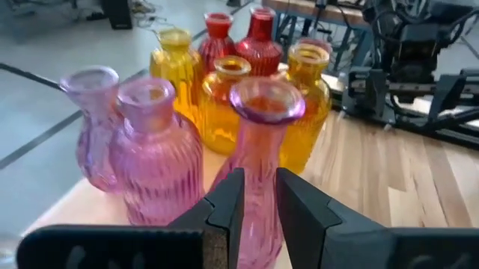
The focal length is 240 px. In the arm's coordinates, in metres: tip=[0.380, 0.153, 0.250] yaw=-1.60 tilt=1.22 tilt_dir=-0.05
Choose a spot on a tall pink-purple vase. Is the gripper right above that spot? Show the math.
Tall pink-purple vase: pixel (258, 158)
Going straight down, the gripper lands: below the picture
Error right in the picture ~ -0.001 m
Error up in the picture ~ 0.013 m
Picture right, in the arm's axes = (cos(yaw), sin(yaw)) = (cos(-1.60), sin(-1.60)) = (-0.029, -1.000)
Picture up, in the arm's axes = (-sin(yaw), cos(yaw)) = (1.000, -0.029)
Move = error right * picture right + error up * picture up = -0.001 * (-0.029, -1.000) + 0.013 * (1.000, -0.029) = (0.013, 0.001) m
Target = tip + move = (0.380, 0.153) + (0.013, 0.001) = (0.393, 0.154) m
Distance to move = sqrt(0.013**2 + 0.001**2) = 0.013 m
Lined up (within 0.02 m)? 0.013 < 0.02, so yes
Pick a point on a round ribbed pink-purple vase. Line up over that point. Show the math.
Round ribbed pink-purple vase: pixel (156, 160)
Going straight down, the gripper lands: below the picture
Error right in the picture ~ -0.058 m
Error up in the picture ~ 0.026 m
Picture right, in the arm's axes = (cos(yaw), sin(yaw)) = (cos(-1.60), sin(-1.60)) = (-0.029, -1.000)
Picture up, in the arm's axes = (-sin(yaw), cos(yaw)) = (1.000, -0.029)
Move = error right * picture right + error up * picture up = -0.058 * (-0.029, -1.000) + 0.026 * (1.000, -0.029) = (0.028, 0.057) m
Target = tip + move = (0.380, 0.153) + (0.028, 0.057) = (0.408, 0.210) m
Distance to move = sqrt(0.028**2 + 0.057**2) = 0.064 m
Lined up to begin with (within 0.02 m)? 0.064 >= 0.02, so no
